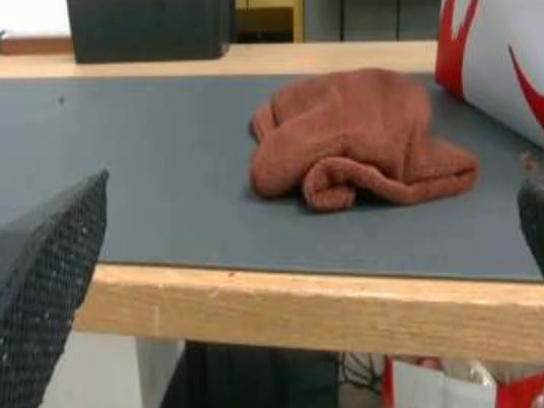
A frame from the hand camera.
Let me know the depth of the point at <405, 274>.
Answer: 10.5 inches.
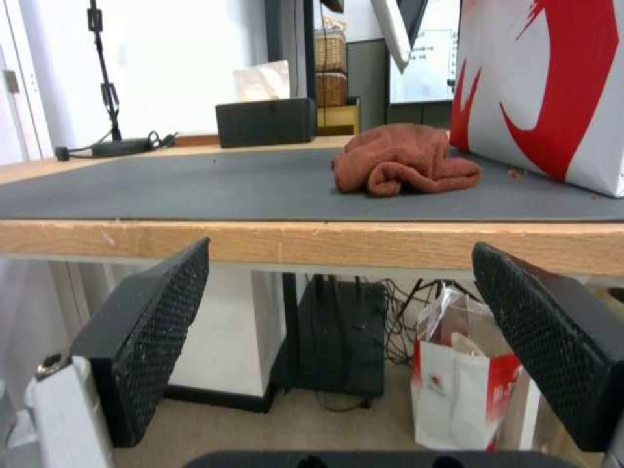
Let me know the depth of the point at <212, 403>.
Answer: 49.1 inches.
